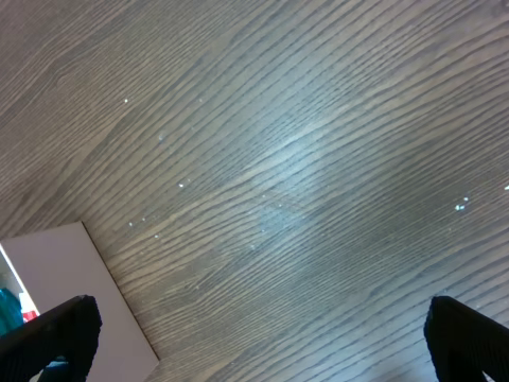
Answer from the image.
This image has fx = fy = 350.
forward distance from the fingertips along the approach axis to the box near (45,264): 0.19 m
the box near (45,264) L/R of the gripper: left
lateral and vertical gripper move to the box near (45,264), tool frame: left: 0.20 m and down: 0.13 m
